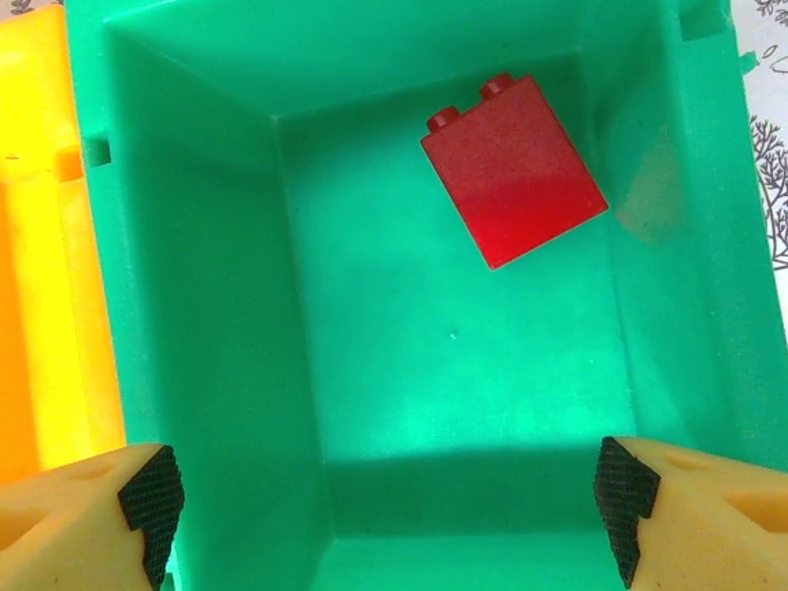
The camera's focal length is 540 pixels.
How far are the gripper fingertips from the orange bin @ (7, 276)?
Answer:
Estimated at 18.6 cm.
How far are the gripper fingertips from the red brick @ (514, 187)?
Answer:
Estimated at 7.3 cm.
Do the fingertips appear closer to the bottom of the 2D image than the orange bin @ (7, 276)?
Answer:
Yes.
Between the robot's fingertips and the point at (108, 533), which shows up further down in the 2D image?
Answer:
In the 2D image, the point at (108, 533) appears further down.
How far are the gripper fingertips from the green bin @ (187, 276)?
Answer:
Estimated at 6.0 cm.
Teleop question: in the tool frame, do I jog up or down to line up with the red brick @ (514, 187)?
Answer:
You'd move up.
